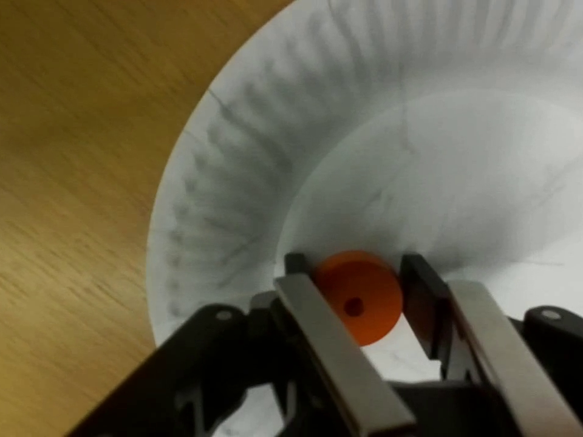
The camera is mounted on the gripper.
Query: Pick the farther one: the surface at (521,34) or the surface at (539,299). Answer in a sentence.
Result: Between the surface at (521,34) and the surface at (539,299), the more distant from the lens is the surface at (539,299).
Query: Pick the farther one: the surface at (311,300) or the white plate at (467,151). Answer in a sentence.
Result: Between the surface at (311,300) and the white plate at (467,151), the more distant from the lens is the white plate at (467,151).
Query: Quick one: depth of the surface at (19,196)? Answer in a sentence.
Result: The camera is separated from the surface at (19,196) by 0.166 m.
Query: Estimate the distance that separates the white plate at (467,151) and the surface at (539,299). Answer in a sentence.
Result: The segment joining the white plate at (467,151) and the surface at (539,299) has a length of 0.067 m.
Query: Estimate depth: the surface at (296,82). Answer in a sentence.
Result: Seen from the camera, the surface at (296,82) lies at a depth of 0.151 m.
